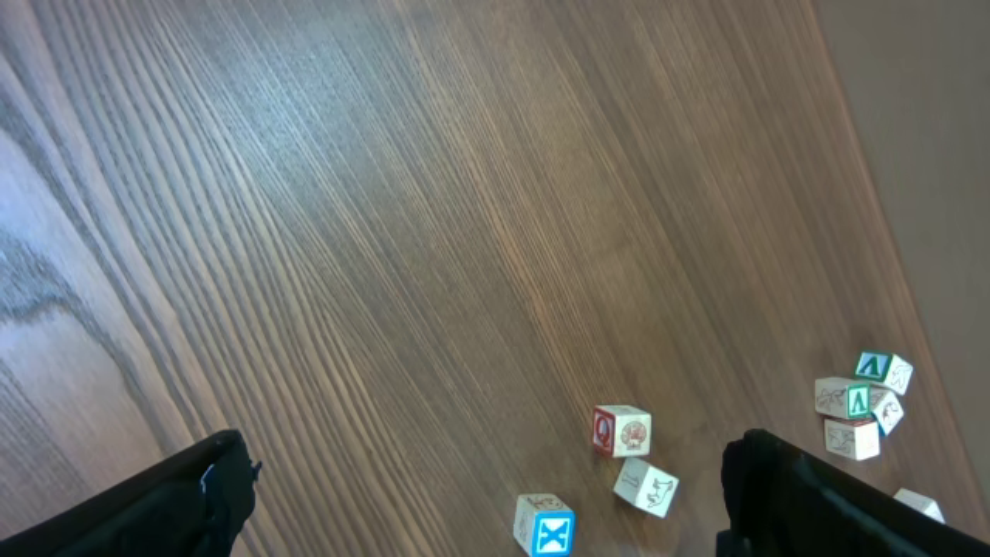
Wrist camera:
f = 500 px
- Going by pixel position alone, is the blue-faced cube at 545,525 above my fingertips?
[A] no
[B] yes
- A
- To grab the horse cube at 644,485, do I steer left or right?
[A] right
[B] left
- A
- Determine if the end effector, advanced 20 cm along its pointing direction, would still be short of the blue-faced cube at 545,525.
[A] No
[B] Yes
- A
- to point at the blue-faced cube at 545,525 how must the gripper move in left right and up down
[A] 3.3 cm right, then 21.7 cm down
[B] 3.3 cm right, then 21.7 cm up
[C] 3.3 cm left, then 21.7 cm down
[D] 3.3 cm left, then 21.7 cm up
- A
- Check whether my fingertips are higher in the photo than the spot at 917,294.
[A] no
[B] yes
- A
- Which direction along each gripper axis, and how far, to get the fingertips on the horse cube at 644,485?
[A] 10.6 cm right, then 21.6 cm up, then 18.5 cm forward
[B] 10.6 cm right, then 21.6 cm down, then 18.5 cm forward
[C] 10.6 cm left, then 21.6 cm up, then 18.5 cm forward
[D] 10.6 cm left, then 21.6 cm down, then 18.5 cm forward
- B
